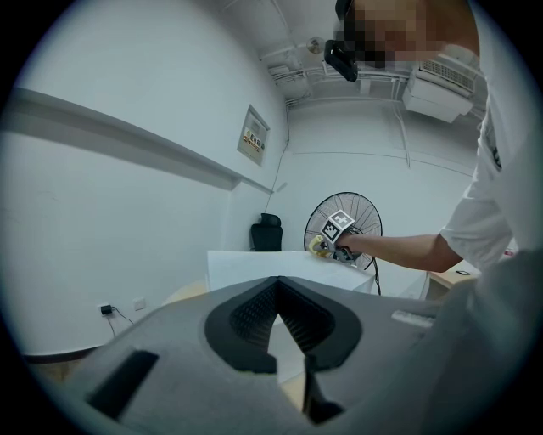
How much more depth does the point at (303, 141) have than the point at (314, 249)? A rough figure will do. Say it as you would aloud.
one hundred twenty-four centimetres
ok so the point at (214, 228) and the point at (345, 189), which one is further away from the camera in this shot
the point at (345, 189)
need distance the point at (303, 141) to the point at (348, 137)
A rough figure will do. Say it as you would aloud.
sixty-five centimetres
